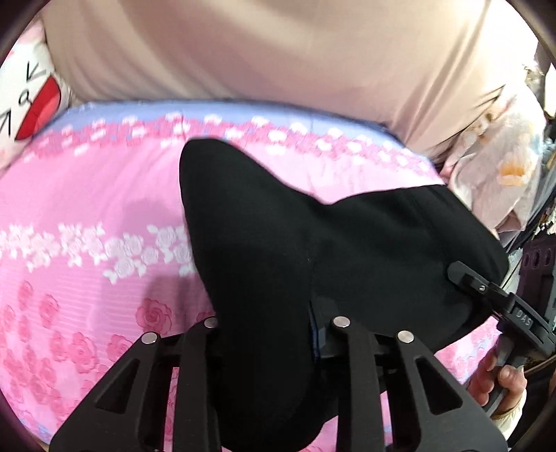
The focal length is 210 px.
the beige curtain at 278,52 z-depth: 30.5 cm
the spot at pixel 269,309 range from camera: 8.0 cm
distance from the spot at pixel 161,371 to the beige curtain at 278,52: 45.8 cm
